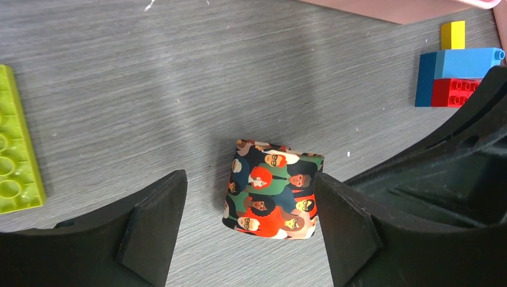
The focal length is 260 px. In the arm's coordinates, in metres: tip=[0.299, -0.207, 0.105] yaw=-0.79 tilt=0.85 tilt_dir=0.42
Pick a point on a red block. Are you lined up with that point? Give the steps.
Red block: pixel (453, 89)
Going straight down, the gripper lands at: (211, 155)
Offset right in the picture ≈ 0.265 m
Offset up in the picture ≈ 0.067 m
Picture right, in the arm's axes = (cos(yaw), sin(yaw)) = (cos(-0.79), sin(-0.79)) = (0.704, -0.710)
Picture up, in the arm's axes = (-sin(yaw), cos(yaw)) = (0.710, 0.704)
Move = offset right × picture right + offset up × picture up = 0.265 × (0.704, -0.710) + 0.067 × (0.710, 0.704) = (0.234, -0.141) m
New position = tip + move = (0.299, -0.207) + (0.234, -0.141) = (0.533, -0.348) m
Distance to move = √(0.234² + (-0.141)²) = 0.273 m
Lined up (within 0.02 m)? 0.273 ≥ 0.02, so no
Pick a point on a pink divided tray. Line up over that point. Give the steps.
Pink divided tray: pixel (398, 11)
Going straight down, the gripper lands at: (211, 155)
Offset right in the picture ≈ 0.176 m
Offset up in the picture ≈ 0.138 m
Picture right, in the arm's axes = (cos(yaw), sin(yaw)) = (cos(-0.79), sin(-0.79)) = (0.704, -0.710)
Picture up, in the arm's axes = (-sin(yaw), cos(yaw)) = (0.710, 0.704)
Move = offset right × picture right + offset up × picture up = 0.176 × (0.704, -0.710) + 0.138 × (0.710, 0.704) = (0.222, -0.028) m
New position = tip + move = (0.299, -0.207) + (0.222, -0.028) = (0.521, -0.235) m
Distance to move = √(0.222² + (-0.028)²) = 0.224 m
Lined up before the move (within 0.02 m)? 0.224 ≥ 0.02, so no
